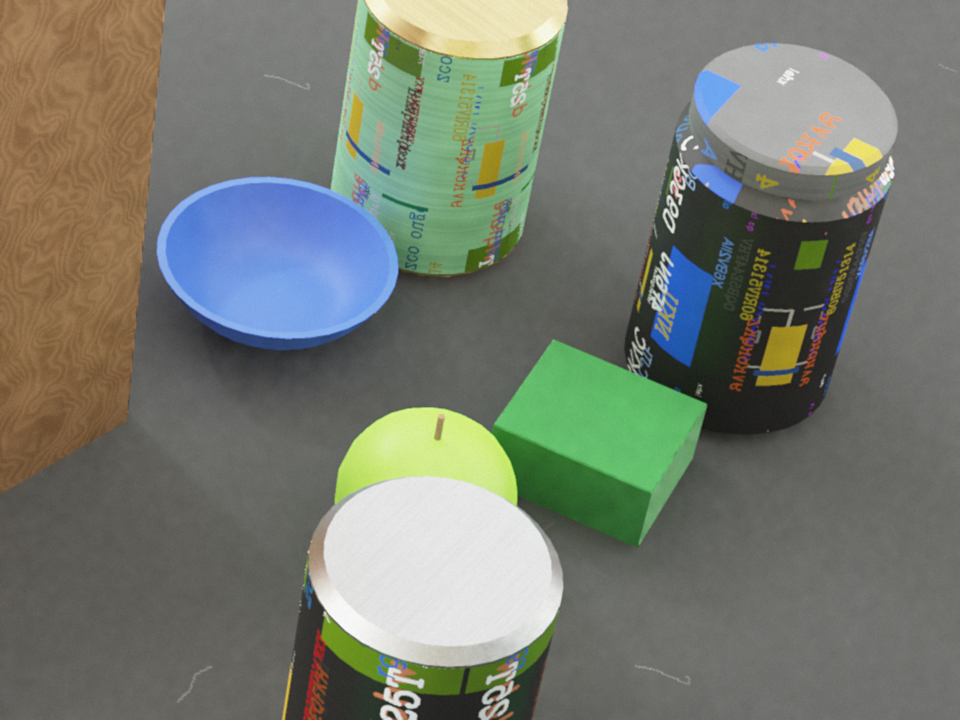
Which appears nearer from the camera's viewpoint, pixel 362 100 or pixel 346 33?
pixel 362 100

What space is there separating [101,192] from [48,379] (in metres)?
0.074

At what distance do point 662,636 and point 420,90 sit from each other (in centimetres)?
21.1

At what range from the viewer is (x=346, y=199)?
1.114 m

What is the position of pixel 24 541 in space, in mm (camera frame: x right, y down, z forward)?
(-150, 60, 1001)

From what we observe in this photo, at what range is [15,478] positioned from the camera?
3.335 ft

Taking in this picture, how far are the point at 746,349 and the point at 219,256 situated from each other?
0.199 metres

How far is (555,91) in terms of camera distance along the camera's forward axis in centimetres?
121.9

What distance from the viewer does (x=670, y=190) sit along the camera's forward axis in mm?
1041

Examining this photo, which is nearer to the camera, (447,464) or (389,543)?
(389,543)

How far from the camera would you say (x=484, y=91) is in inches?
41.86

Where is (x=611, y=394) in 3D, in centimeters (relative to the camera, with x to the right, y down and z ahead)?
(4.6, 1.2, 105.3)

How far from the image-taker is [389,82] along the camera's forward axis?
107.0 centimetres

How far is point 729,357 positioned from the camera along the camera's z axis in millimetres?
1055

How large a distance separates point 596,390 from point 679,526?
55 mm

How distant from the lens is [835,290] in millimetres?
1043

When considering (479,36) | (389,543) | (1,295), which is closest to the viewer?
(389,543)
